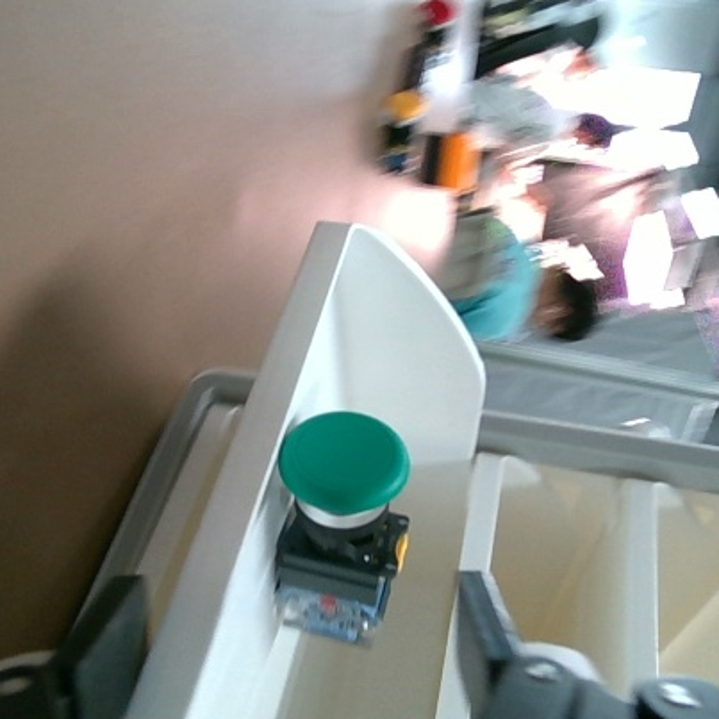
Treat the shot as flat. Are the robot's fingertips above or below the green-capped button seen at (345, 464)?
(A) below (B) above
A
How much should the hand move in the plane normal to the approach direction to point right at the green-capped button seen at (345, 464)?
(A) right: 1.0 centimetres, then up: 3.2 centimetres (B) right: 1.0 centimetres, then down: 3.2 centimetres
A
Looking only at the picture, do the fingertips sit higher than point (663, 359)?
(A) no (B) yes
A
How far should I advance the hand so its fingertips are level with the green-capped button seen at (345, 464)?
0.5 centimetres
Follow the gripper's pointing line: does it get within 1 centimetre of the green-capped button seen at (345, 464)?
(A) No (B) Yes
A
